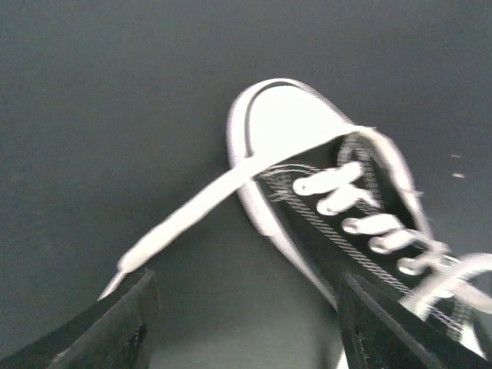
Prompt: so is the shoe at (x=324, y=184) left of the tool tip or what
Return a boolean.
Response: False

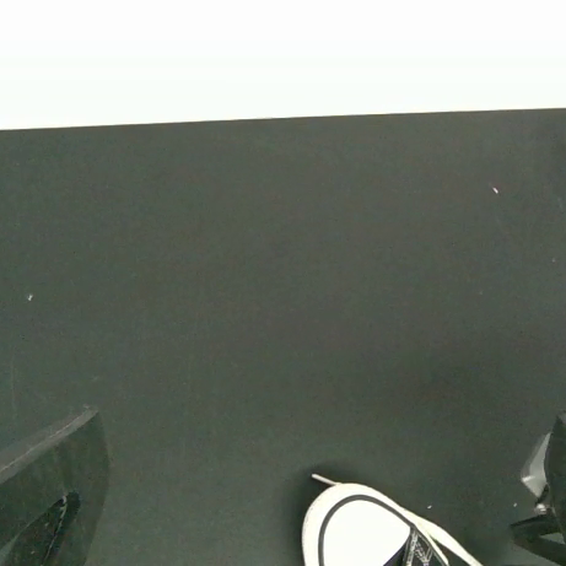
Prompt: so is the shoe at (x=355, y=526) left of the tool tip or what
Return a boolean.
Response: False

